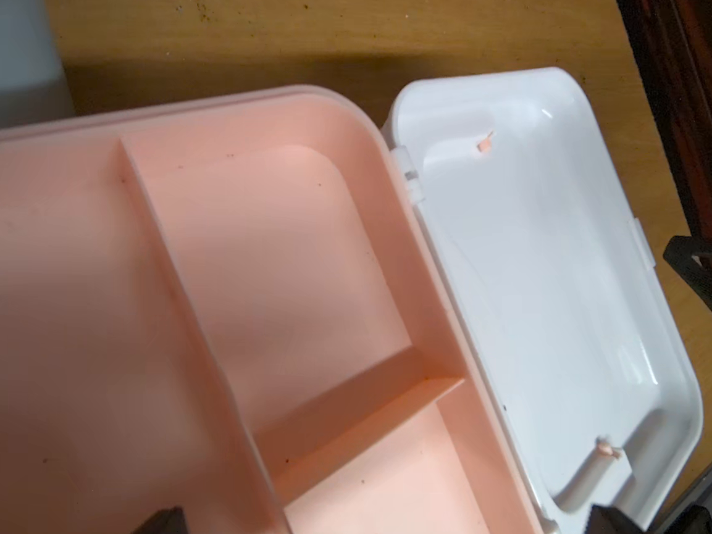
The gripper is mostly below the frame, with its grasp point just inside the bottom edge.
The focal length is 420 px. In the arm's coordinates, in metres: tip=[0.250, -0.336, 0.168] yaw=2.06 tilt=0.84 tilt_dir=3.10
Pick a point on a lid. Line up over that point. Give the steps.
Lid: at (534, 234)
Going straight down, the gripper lands at: (306, 490)
Gap right in the image ~ 0.129 m
Gap up in the image ~ 0.108 m
Image right, in the arm's axes = (cos(yaw), sin(yaw)) = (cos(2.06), sin(2.06)) = (-0.470, 0.883)
Image up, in the arm's axes = (-sin(yaw), cos(yaw)) = (-0.883, -0.470)
Move = gap right * image right + gap up * image up = 0.129 * (-0.470, 0.883) + 0.108 * (-0.883, -0.470) = (-0.156, 0.063) m
Goal = tip + move = (0.250, -0.336) + (-0.156, 0.063) = (0.094, -0.273) m
Distance to move = sqrt((-0.156)**2 + 0.063**2) = 0.168 m
Lined up before the move (within 0.02 m)? 0.168 >= 0.02, so no
